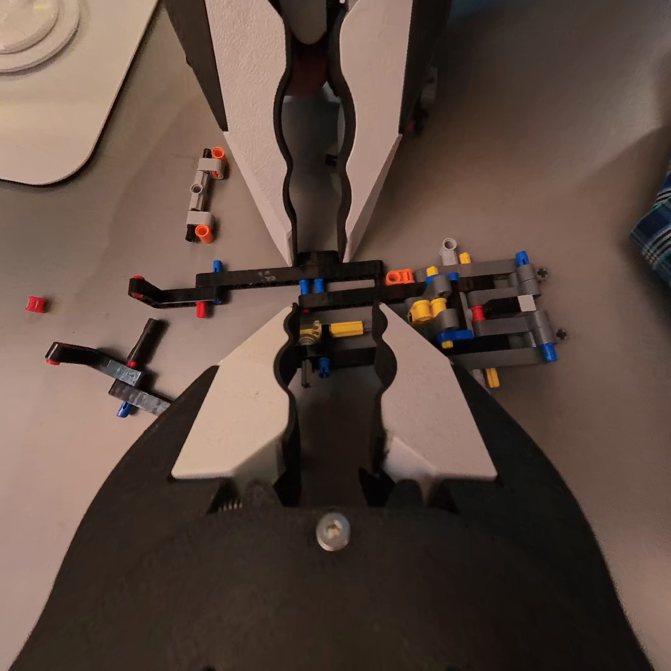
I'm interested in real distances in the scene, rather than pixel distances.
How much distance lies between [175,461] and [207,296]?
0.340ft

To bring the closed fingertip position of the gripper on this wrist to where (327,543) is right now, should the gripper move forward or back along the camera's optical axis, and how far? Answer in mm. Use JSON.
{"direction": "back", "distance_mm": 99}

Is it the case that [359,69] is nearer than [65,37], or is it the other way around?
[359,69]

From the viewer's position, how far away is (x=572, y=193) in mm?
164

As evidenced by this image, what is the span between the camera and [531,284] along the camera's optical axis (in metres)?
0.136

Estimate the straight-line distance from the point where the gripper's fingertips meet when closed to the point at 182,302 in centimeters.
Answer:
8.2

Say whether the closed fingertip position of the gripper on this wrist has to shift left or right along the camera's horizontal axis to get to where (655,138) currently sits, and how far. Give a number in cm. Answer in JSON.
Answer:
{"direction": "right", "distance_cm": 19.2}

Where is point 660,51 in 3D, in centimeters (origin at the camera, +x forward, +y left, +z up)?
(18.1, -20.9, 18.2)

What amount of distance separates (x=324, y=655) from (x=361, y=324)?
0.386ft

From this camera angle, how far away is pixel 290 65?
0.331 feet

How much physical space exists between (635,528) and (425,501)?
14.3 cm

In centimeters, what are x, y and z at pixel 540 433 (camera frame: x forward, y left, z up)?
(14.0, -10.1, -4.9)

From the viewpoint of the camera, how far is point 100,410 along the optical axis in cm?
14.7

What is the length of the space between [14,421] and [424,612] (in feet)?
0.687

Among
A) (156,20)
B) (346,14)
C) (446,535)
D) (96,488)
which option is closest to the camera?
(446,535)

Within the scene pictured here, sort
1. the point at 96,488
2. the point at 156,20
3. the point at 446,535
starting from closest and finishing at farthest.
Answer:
the point at 446,535 < the point at 96,488 < the point at 156,20

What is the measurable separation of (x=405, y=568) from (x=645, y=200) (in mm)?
234

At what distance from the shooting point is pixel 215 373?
9.0 centimetres

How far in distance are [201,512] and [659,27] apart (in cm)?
36.0

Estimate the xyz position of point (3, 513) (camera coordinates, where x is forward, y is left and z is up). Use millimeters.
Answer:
(139, 163, -87)

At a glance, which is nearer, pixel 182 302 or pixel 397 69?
pixel 397 69

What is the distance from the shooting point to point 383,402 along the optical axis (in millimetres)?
79

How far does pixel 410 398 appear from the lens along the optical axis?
3.17 inches

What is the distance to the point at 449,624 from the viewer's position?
40 millimetres

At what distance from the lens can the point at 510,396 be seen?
0.144m

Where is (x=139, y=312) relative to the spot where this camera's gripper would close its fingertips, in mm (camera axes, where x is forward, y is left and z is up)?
(5, 110, -3)

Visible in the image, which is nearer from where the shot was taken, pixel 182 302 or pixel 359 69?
pixel 359 69
